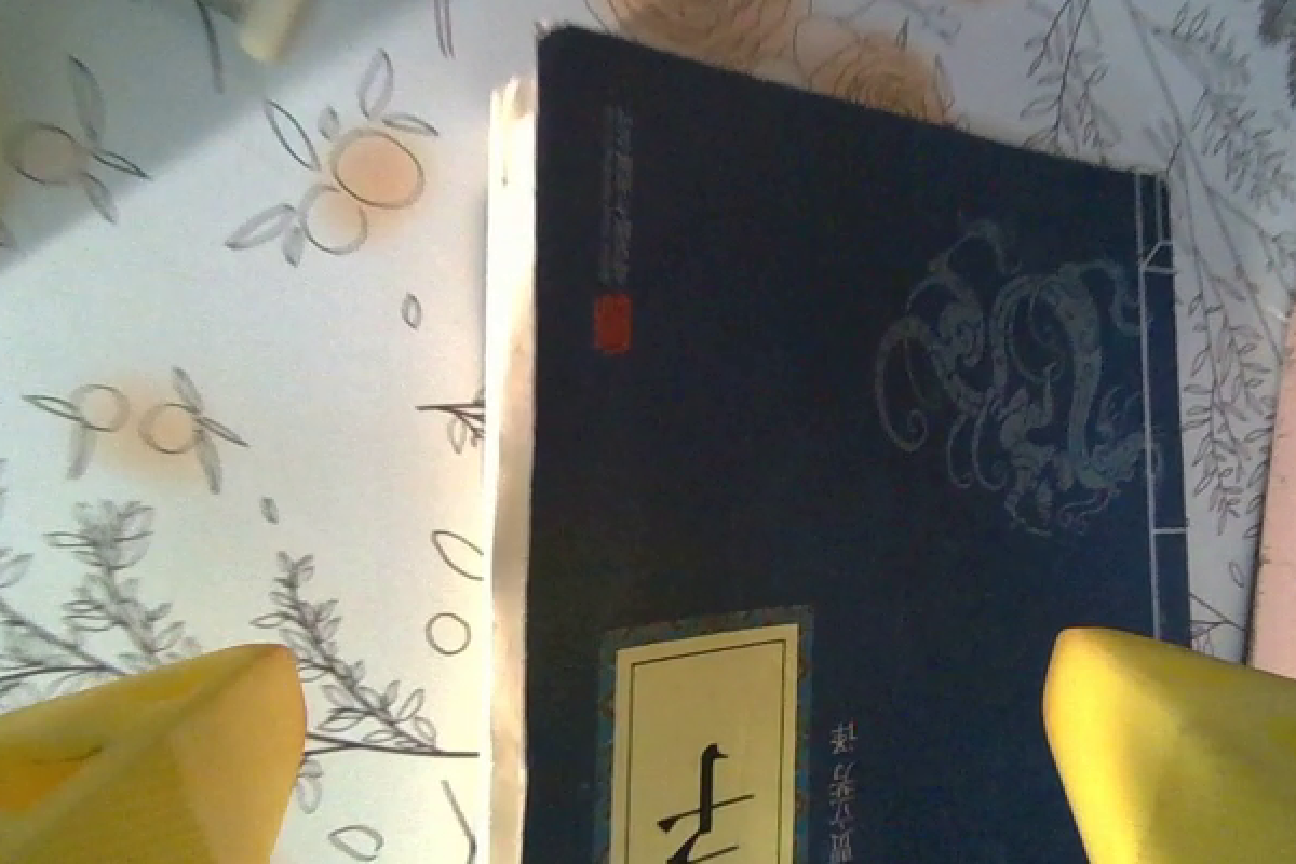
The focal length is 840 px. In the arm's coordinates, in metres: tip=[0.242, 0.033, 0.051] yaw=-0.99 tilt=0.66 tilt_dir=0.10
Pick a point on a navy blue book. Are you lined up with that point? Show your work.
Navy blue book: at (849, 392)
Going straight down, the gripper lands at: (639, 658)
Error right in the picture ≈ 0.035 m
Error up in the picture ≈ 0.035 m
Picture right, in the arm's axes = (cos(yaw), sin(yaw)) = (cos(-0.99), sin(-0.99)) = (0.549, -0.836)
Picture up, in the arm's axes = (-sin(yaw), cos(yaw)) = (0.836, 0.549)
Move = error right * picture right + error up * picture up = 0.035 * (0.549, -0.836) + 0.035 * (0.836, 0.549) = (0.048, -0.010) m
Target = tip + move = (0.242, 0.033) + (0.048, -0.010) = (0.290, 0.023) m
Distance to move = sqrt(0.048^2 + (-0.010)^2) = 0.049 m
Lined up (within 0.02 m)? 0.049 >= 0.02, so no
